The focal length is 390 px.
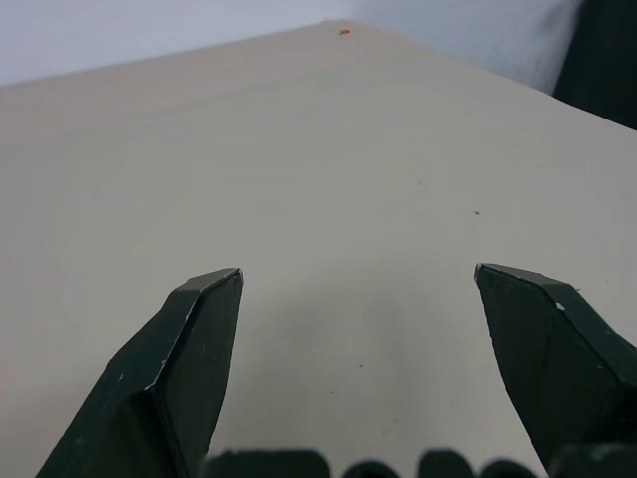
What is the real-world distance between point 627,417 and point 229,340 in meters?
0.08

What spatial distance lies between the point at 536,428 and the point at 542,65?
45.87 inches

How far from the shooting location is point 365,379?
155 mm

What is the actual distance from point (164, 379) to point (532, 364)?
0.07 metres

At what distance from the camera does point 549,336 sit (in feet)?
0.23

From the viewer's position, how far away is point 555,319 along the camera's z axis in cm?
7.0

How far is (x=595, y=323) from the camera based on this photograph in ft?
0.22

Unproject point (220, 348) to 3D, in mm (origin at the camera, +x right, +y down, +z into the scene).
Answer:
(-20, 24, 85)

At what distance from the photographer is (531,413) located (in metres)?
0.08

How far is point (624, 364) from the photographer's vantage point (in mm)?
60

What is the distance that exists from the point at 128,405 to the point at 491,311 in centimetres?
8.0

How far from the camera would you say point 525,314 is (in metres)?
0.08

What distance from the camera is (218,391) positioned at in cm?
8.2

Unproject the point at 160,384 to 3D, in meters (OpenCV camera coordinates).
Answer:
(-0.023, 0.022, 0.059)

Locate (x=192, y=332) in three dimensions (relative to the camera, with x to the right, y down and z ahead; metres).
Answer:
(-0.021, 0.016, 0.069)

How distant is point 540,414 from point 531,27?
1.09 m

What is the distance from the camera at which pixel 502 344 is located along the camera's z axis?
0.293 ft
